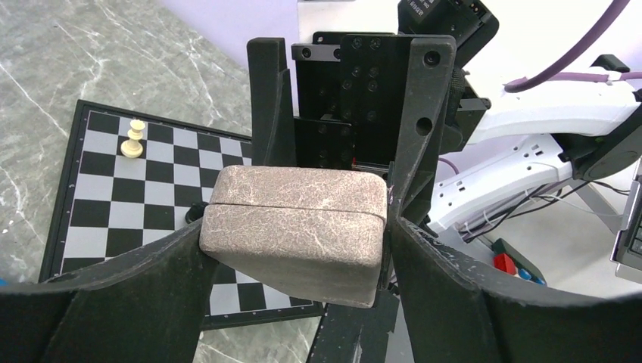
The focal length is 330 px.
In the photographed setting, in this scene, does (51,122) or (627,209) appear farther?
(627,209)

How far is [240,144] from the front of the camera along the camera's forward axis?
0.557 metres

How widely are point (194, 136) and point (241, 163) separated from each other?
3.24 inches

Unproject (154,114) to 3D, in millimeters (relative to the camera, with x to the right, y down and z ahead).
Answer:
(-266, -110, 520)

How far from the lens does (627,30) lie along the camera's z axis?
1.782ft

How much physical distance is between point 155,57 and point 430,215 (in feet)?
1.824

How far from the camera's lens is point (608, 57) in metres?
0.363

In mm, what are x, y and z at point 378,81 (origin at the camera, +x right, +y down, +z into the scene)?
(34, -59, 188)

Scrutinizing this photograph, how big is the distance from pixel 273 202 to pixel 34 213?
14.87 inches

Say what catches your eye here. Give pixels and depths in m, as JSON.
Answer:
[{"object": "chessboard", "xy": [91, 212], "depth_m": 0.364}]

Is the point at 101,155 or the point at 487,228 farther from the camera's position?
the point at 487,228

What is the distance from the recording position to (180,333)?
0.350ft

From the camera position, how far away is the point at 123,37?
0.584 m

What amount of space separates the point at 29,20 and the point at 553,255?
1.314 m

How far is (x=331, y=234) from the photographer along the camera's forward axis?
110 mm

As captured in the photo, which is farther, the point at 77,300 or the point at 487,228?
the point at 487,228

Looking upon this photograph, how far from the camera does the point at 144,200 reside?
406mm

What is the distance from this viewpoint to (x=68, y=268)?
323mm
